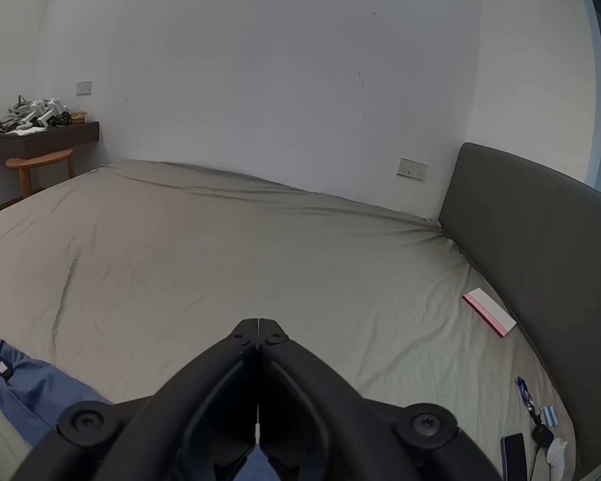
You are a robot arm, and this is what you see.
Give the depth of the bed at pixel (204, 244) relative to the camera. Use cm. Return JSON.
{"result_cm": 68.8}

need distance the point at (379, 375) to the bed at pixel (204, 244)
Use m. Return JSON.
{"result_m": 0.570}

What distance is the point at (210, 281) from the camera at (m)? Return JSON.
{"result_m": 0.564}

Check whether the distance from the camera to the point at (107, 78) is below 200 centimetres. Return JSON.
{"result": true}

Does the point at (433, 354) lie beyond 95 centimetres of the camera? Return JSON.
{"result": false}

